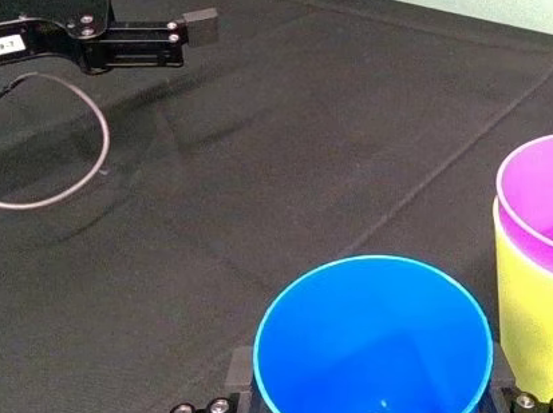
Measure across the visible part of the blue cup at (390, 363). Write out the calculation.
True size ≈ 6.8 cm
Edge pixels: (253, 365), (492, 363)
Size in pixels = √((492 - 253)² + (365 - 363)²) = 239 px
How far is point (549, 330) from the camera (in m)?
0.17
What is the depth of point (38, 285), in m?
0.29
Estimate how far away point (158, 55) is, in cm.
28.4
